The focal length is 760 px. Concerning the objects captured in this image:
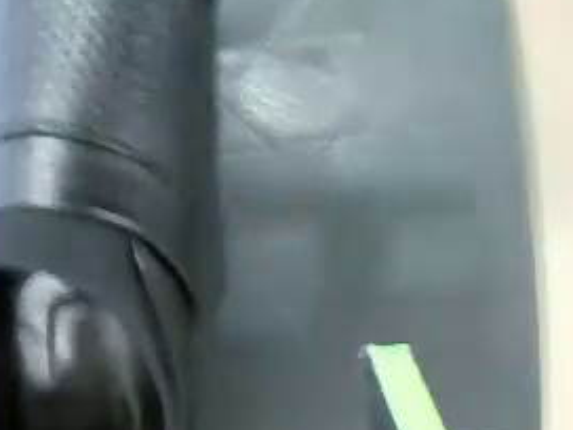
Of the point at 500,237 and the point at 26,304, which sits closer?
the point at 26,304

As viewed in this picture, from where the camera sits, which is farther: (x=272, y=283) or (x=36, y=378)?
(x=272, y=283)

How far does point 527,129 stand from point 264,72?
0.307ft

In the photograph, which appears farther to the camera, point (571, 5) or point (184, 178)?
point (571, 5)

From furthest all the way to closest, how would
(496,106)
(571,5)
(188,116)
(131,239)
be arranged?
(571,5) → (496,106) → (188,116) → (131,239)

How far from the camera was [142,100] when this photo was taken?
0.623ft

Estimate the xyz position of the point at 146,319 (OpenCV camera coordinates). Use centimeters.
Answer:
(-3.1, 2.4, 17.1)

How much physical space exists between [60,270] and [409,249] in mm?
135

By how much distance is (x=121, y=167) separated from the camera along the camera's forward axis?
0.596 ft

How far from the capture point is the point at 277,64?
256mm

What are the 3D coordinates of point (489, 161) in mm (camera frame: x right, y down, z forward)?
(70, -18, 258)

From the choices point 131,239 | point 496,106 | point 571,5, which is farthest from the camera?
point 571,5

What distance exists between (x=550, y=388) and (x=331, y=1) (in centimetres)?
20.2

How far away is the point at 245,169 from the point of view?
260 mm

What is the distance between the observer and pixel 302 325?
0.873 ft

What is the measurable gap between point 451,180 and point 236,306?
0.086m

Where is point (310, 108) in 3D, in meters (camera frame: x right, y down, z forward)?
(0.009, -0.036, 0.257)

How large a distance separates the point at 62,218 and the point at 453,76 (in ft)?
0.478

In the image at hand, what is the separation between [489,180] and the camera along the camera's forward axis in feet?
0.850

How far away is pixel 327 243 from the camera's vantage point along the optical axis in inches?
10.35

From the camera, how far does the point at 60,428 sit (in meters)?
0.196

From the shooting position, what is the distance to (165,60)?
19.8 centimetres

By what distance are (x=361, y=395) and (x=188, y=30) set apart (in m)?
0.141
